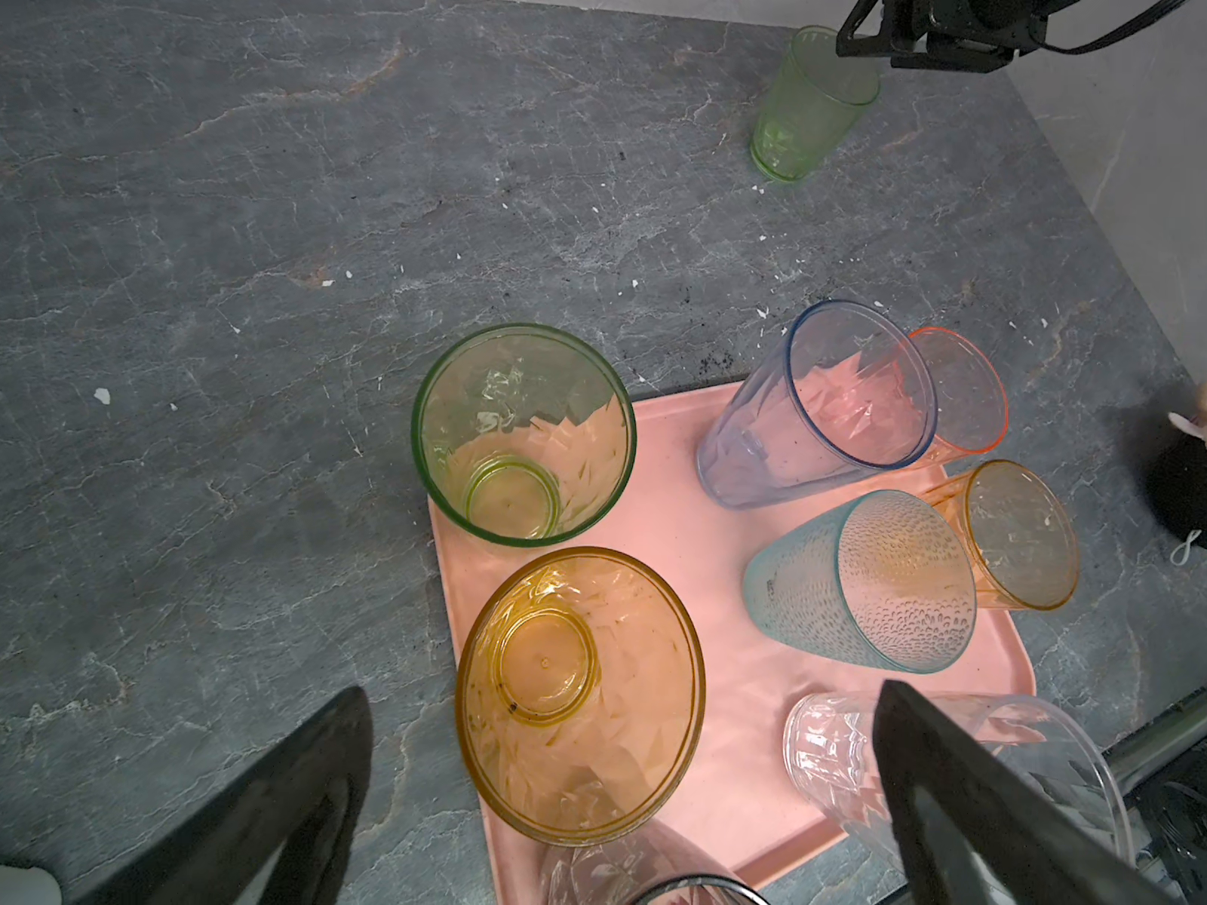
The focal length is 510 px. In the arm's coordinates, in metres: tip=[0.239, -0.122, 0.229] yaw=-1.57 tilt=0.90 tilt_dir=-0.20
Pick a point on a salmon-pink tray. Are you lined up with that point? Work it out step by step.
Salmon-pink tray: pixel (739, 808)
Where the gripper would land if lowered vertically: (529, 681)
Gap right in the picture ≈ 0.127 m
Gap up in the picture ≈ -0.065 m
Picture right, in the arm's axes = (cos(yaw), sin(yaw)) = (cos(-1.57), sin(-1.57)) = (0.001, -1.000)
Picture up, in the arm's axes = (-sin(yaw), cos(yaw)) = (1.000, 0.001)
Move = gap right × picture right + gap up × picture up = 0.127 × (0.001, -1.000) + (-0.065) × (1.000, 0.001) = (-0.065, -0.127) m
Target = tip + move = (0.239, -0.122) + (-0.065, -0.127) = (0.174, -0.249) m
Distance to move = √((-0.065)² + (-0.127)²) = 0.143 m
Lined up (within 0.02 m)? 0.143 ≥ 0.02, so no
